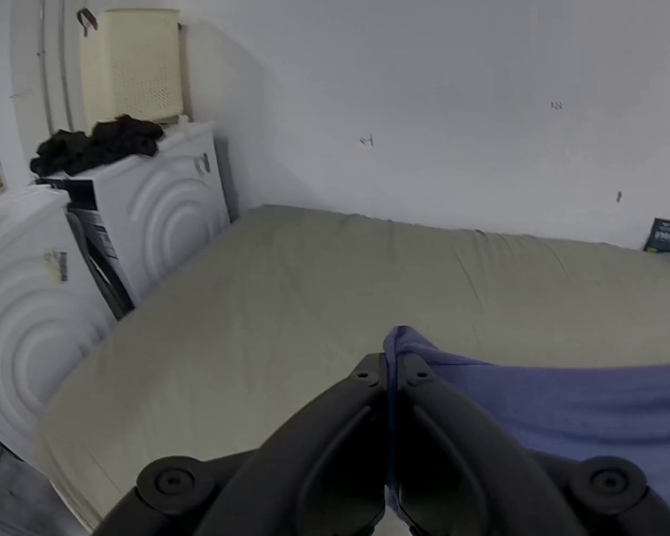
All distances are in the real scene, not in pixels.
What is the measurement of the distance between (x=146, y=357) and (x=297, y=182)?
0.867 meters

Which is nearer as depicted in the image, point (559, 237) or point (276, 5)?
point (276, 5)

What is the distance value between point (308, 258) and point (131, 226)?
0.559 metres

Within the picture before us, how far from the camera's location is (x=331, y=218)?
1093 mm

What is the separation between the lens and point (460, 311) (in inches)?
27.32

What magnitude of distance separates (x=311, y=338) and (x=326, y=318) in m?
0.066

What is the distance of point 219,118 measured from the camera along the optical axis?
1.178 m

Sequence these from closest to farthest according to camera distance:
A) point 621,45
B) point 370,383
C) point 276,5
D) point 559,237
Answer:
point 370,383 → point 621,45 → point 276,5 → point 559,237

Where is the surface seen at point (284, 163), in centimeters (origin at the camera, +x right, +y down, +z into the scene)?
(-21.5, -41.7, 119.3)

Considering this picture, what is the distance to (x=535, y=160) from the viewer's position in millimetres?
841

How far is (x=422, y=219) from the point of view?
112.1 centimetres

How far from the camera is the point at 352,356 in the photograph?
0.622 metres

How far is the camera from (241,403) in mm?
549

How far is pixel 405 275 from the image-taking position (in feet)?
2.687

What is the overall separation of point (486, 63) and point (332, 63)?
518 millimetres

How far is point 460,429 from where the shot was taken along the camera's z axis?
6.5cm

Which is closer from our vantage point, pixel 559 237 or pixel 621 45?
pixel 621 45

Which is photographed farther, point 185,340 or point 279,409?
point 185,340

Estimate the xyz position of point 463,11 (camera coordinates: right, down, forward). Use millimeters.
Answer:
(361, -777, 648)

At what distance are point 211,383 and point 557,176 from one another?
118.5 cm

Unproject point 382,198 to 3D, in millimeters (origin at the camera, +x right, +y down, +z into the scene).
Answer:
(176, -261, 1131)

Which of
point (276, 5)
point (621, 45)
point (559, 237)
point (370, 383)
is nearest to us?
point (370, 383)

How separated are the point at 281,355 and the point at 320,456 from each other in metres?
0.601
